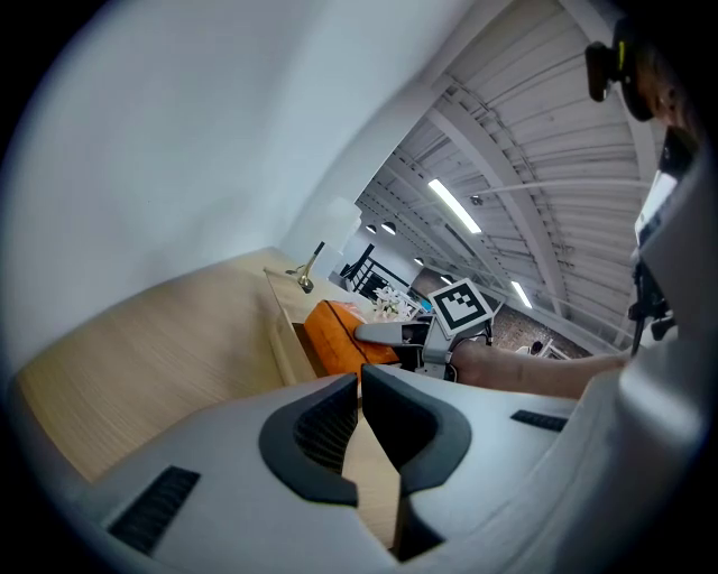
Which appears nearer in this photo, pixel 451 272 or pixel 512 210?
pixel 512 210

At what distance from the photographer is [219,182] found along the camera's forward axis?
251 millimetres

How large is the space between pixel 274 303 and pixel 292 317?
173mm

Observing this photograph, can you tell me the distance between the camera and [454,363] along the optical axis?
0.195m

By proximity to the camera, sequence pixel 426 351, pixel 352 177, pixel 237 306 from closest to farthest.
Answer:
pixel 426 351 → pixel 237 306 → pixel 352 177

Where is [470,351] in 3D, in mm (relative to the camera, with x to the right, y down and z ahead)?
(145, 89, 193)

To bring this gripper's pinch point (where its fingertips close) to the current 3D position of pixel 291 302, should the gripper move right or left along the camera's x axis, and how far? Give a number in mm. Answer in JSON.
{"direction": "left", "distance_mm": 168}

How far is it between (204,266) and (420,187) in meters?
3.783

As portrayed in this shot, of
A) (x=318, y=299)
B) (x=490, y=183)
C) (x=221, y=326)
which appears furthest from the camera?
(x=490, y=183)

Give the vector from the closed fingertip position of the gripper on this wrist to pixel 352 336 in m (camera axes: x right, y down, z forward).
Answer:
(-0.020, 0.027, 0.141)

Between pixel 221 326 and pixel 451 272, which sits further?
pixel 451 272

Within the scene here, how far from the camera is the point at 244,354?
25.3cm

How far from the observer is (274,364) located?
0.279 meters

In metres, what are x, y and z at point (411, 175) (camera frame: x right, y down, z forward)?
(1.026, -2.231, 3.045)

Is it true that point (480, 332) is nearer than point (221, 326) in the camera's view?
Yes

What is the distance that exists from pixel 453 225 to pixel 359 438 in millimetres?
4235

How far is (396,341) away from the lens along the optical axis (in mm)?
229

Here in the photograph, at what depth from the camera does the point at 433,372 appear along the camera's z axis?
192 mm

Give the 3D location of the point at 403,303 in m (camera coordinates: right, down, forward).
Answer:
(0.172, 0.078, 0.675)

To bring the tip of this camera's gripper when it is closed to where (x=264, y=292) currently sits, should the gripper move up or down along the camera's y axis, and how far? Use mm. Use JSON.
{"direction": "up", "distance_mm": 30}

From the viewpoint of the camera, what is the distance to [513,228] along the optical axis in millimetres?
2353

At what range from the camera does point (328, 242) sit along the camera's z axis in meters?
0.583

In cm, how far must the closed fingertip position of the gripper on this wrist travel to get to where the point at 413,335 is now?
14.1

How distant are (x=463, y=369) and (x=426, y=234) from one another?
4.952 metres

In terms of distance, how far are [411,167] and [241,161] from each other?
11.914ft

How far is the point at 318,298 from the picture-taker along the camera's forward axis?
672 millimetres

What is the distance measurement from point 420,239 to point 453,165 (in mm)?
2711
